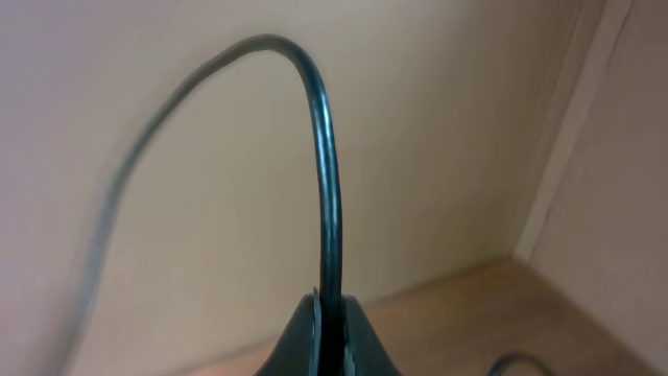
Input: Give me the depth of pixel [38, 323].
Output: 36.6 cm
Input: Give me the depth of pixel [209, 132].
Output: 32.6 cm
Input: Give me the depth of pixel [455, 312].
Output: 54.1 cm
Input: Give me the depth of pixel [311, 357].
Output: 6.2 cm
Input: Give me the depth of pixel [45, 68].
Output: 25.5 cm
Input: Give me the depth of pixel [581, 291].
Output: 52.2 cm
